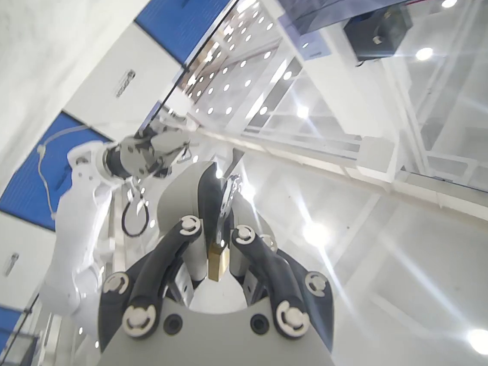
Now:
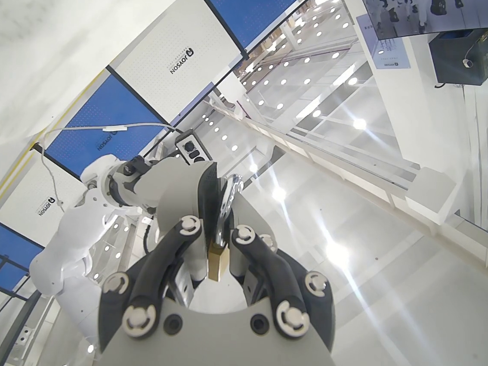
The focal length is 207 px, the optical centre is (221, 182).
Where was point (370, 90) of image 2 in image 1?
[304, 81]
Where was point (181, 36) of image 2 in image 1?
[121, 61]
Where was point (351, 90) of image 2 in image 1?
[288, 84]
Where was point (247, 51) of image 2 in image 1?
[187, 65]
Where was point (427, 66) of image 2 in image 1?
[346, 49]
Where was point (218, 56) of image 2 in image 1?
[159, 73]
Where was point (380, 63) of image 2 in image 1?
[306, 55]
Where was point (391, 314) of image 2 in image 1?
[375, 273]
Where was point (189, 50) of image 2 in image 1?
[130, 72]
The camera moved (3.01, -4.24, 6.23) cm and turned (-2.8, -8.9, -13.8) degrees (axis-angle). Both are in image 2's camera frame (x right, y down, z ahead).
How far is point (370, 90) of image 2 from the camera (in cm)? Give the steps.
Match in image 1: (304, 81)
Lens distortion: too large to triangulate
Depth by eye ≈ 389.1 cm
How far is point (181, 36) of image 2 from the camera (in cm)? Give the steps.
Match in image 1: (121, 61)
Lens distortion: small
Corrected for the turn = (121, 61) rotated by (2.8, 8.9, 13.8) degrees = (187, 37)
Disparity in x = 187 − 181 = 6 px, too small to triangulate
Depth by eye ≈ 254.7 cm
